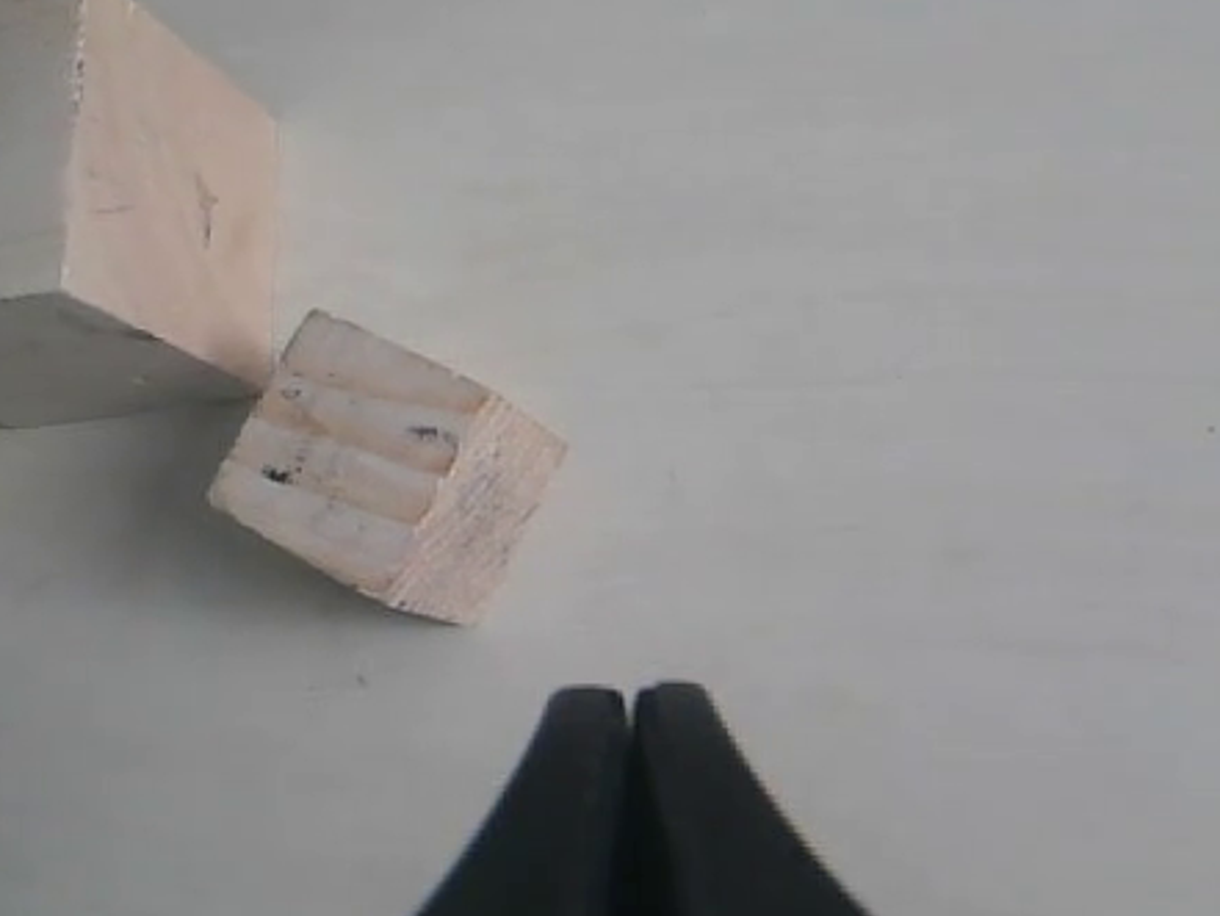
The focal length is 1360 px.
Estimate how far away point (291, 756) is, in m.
0.331
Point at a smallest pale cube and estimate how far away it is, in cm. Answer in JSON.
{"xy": [385, 469], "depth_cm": 28.6}
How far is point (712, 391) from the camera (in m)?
0.321
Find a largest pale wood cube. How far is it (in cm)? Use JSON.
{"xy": [29, 233], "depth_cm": 29.0}
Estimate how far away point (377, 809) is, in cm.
32.1
